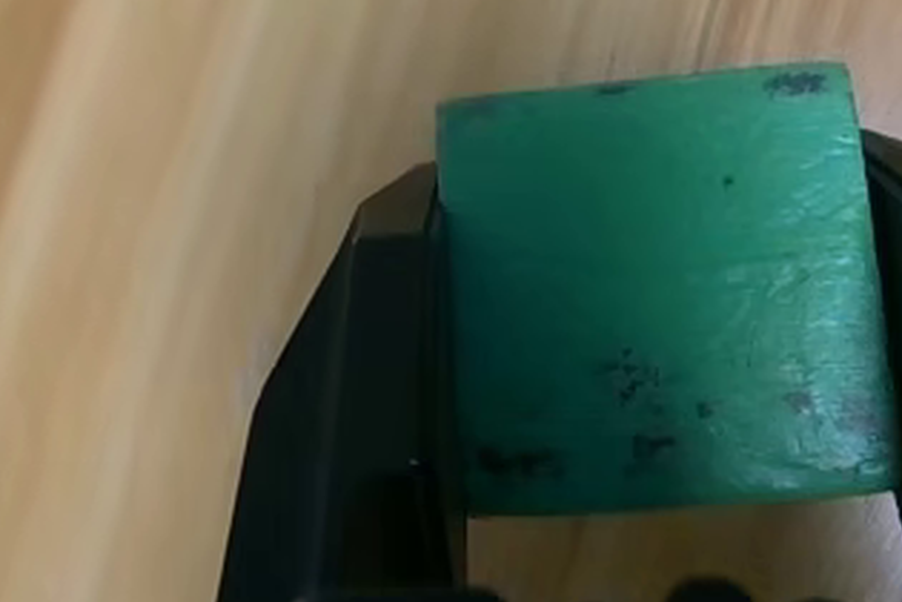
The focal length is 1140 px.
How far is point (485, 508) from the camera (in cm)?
10.5
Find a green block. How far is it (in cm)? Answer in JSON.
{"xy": [660, 239], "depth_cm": 10.7}
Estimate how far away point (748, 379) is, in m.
0.10
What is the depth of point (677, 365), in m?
0.10
